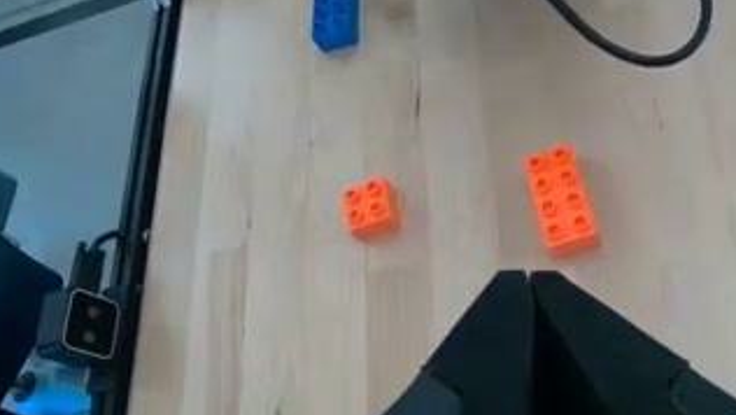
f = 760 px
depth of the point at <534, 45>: 21.0 inches.
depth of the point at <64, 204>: 76.3 inches.
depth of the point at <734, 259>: 16.2 inches.
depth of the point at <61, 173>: 78.3 inches.
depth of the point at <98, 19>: 86.9 inches.
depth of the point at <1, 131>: 85.5 inches.
